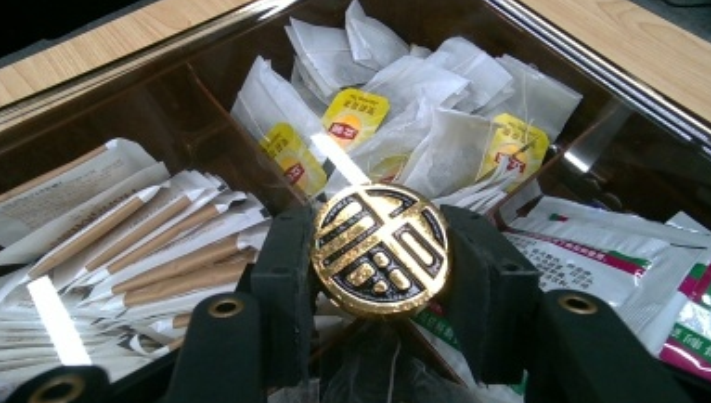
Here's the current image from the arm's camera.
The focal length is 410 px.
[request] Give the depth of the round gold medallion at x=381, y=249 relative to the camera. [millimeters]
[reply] Its depth is about 88 mm.
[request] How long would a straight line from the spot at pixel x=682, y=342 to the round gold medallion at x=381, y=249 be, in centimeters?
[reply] It's about 10.5 cm.
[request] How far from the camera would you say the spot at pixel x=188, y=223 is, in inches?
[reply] Depth: 5.8 in.
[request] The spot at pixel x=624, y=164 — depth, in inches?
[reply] Roughly 6.8 in from the viewpoint.
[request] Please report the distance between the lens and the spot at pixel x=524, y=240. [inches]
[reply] The camera is 6.4 in from the spot at pixel x=524, y=240.
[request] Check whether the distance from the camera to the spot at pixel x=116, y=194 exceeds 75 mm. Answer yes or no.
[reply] Yes.
